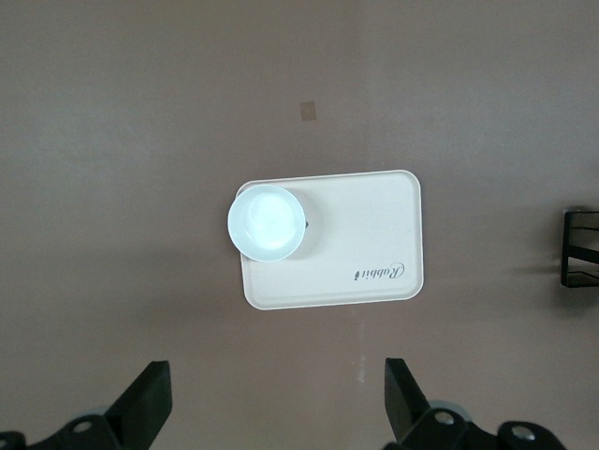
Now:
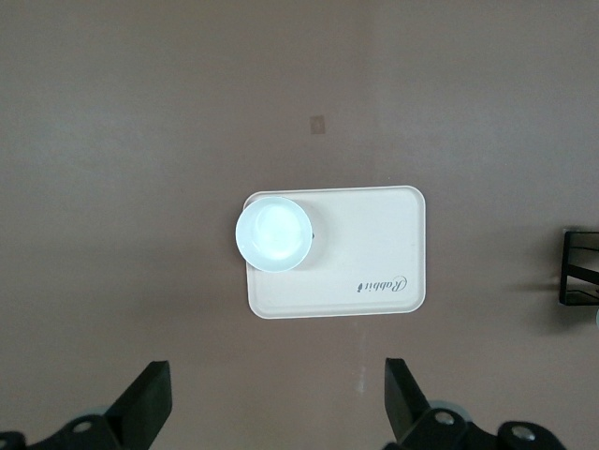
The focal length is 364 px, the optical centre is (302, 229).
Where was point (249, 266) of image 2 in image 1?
[243, 257]
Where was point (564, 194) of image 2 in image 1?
[563, 173]
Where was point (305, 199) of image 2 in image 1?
[298, 187]
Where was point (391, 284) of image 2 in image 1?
[388, 271]
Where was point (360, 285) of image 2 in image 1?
[357, 273]
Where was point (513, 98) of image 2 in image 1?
[507, 77]
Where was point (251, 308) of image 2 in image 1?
[247, 300]
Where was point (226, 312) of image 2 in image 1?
[223, 304]
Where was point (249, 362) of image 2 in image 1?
[247, 354]
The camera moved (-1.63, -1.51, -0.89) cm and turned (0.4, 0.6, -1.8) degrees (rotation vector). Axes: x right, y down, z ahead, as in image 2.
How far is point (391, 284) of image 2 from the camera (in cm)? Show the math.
Match in image 1: (388, 271)
Lens distortion: small
Without the rotation = (388, 271) rotated by (-0.4, -0.6, 1.8) degrees = (383, 276)
Shift in x = 383 − 391 = -8 px, too small to triangulate
Depth ≈ 63.0 cm
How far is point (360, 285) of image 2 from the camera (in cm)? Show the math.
Match in image 1: (357, 273)
Lens distortion: small
Without the rotation = (357, 273) rotated by (-0.4, -0.6, 1.8) degrees = (352, 277)
Shift in x = 352 − 360 = -8 px, too small to triangulate
Depth ≈ 63.0 cm
